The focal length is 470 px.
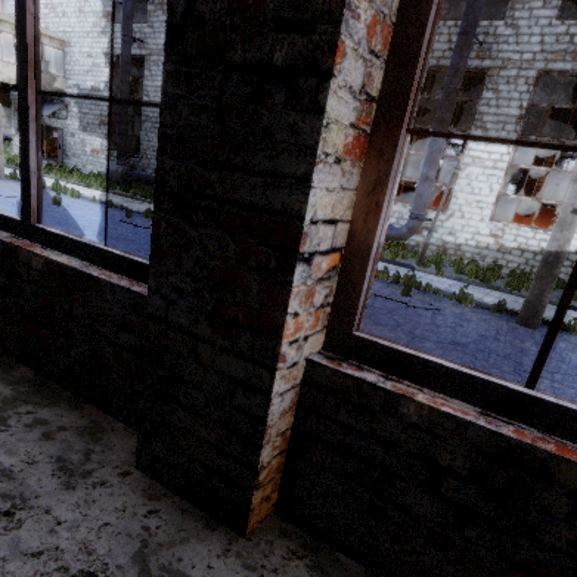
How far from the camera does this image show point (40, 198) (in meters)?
2.62

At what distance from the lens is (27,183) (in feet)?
8.42

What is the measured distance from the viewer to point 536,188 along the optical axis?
35.1 m

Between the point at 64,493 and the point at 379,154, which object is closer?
the point at 379,154

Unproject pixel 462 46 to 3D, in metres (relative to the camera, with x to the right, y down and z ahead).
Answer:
(5.96, -8.21, 18.42)

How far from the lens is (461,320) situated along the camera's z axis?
35.0ft

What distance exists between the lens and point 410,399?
1.48m

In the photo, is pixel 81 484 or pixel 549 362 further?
pixel 549 362

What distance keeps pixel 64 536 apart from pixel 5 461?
0.53m

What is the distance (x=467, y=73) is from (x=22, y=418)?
21.8 m

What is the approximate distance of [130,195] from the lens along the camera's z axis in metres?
22.8

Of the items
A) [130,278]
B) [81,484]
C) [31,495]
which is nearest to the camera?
[31,495]

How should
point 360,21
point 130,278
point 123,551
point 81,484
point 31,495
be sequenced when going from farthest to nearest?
point 130,278
point 81,484
point 31,495
point 123,551
point 360,21

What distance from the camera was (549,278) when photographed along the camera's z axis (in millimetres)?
10827

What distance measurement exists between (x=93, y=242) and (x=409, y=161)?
128 feet

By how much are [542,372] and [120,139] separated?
25.8 meters

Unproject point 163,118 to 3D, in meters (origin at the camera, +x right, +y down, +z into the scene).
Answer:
(-0.42, -0.54, 1.61)

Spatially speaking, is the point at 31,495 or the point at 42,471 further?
the point at 42,471

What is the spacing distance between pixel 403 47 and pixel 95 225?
1436cm

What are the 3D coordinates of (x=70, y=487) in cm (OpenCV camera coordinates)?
(-87, 80, 173)

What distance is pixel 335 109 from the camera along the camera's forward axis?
1.37 m

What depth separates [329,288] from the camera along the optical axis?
5.47ft

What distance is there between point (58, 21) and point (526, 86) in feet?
89.5
